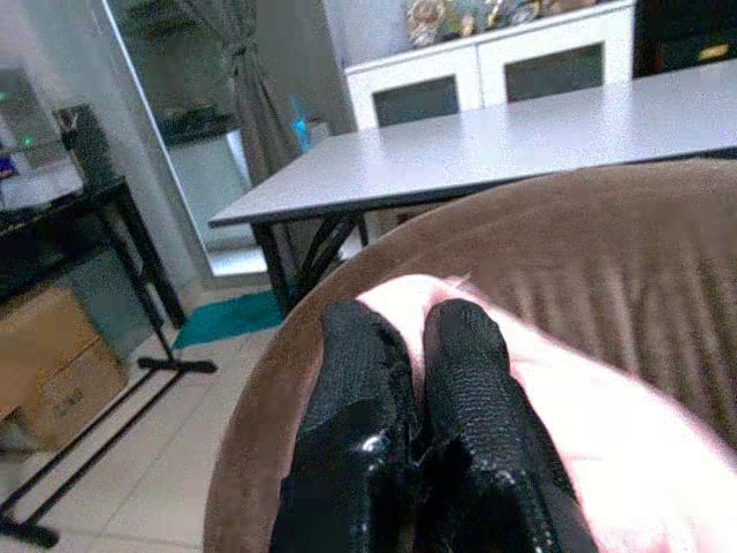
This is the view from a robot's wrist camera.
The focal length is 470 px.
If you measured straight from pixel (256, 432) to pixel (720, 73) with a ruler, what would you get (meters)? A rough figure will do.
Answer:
1.06 m
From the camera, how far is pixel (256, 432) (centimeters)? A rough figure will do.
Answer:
42 cm
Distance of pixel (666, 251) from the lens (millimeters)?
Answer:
492 mm
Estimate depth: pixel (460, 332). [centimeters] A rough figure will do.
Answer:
8 cm
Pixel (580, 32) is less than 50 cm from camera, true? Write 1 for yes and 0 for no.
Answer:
0
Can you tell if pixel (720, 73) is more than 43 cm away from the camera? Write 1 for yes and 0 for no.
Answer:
1
